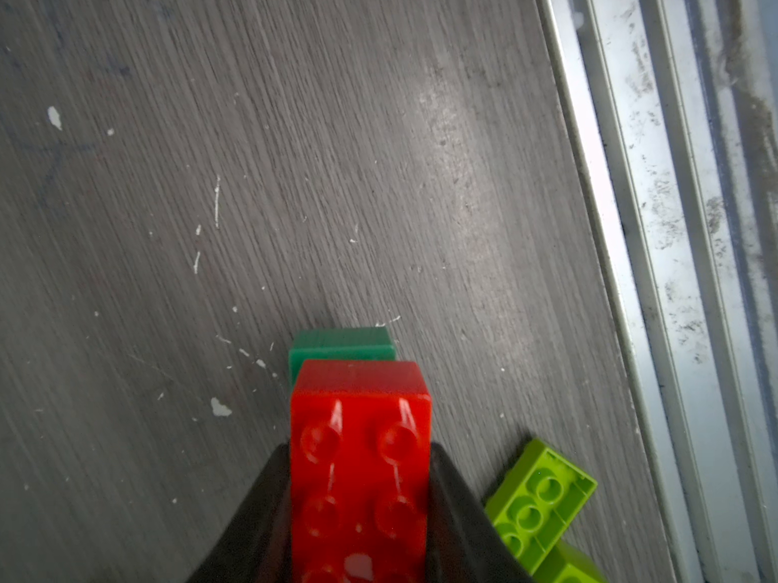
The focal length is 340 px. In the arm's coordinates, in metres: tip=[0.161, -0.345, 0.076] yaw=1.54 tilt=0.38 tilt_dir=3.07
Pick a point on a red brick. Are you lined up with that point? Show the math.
Red brick: at (360, 505)
Where the gripper would land: (352, 464)
Offset right in the image ≈ 0.001 m
Offset up in the image ≈ 0.007 m (measured in the arm's xy plane; from this camera angle, the point appears below the landing spot)
Image right, in the arm's axes = (cos(yaw), sin(yaw)) = (cos(1.54), sin(1.54)) = (0.031, 1.000)
Image up, in the arm's axes = (-sin(yaw), cos(yaw)) = (-1.000, 0.031)
Move = offset right · image right + offset up · image up = 0.001 · (0.031, 1.000) + 0.007 · (-1.000, 0.031) = (-0.007, 0.001) m
Goal = tip + move = (0.161, -0.345) + (-0.007, 0.001) = (0.154, -0.344) m
Length of the move = √((-0.007)² + 0.001²) = 0.007 m
Lined up (within 0.02 m)? 0.007 < 0.02, so yes
